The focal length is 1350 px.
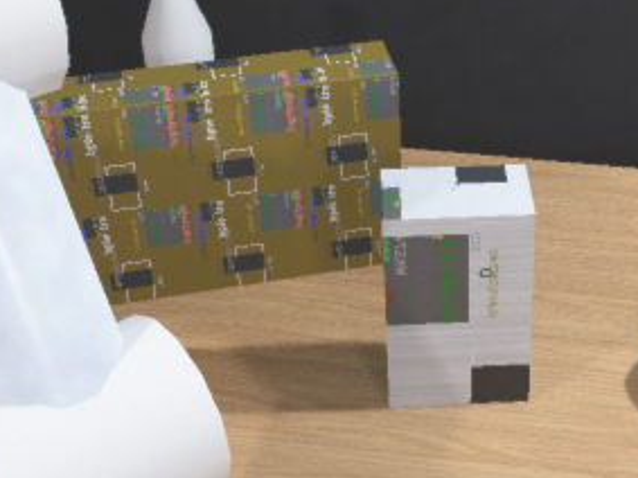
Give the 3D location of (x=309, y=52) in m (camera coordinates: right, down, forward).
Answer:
(-0.006, -0.147, 1.069)

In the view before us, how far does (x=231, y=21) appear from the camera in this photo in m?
1.568

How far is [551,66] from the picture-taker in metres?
1.491

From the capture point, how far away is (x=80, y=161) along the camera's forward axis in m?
1.030

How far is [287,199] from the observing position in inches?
42.47

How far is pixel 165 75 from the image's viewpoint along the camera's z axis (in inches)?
41.29

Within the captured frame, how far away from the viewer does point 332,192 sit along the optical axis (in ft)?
3.552

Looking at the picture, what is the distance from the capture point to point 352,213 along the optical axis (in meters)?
1.096

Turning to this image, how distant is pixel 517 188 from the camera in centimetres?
90.9

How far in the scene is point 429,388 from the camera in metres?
0.968
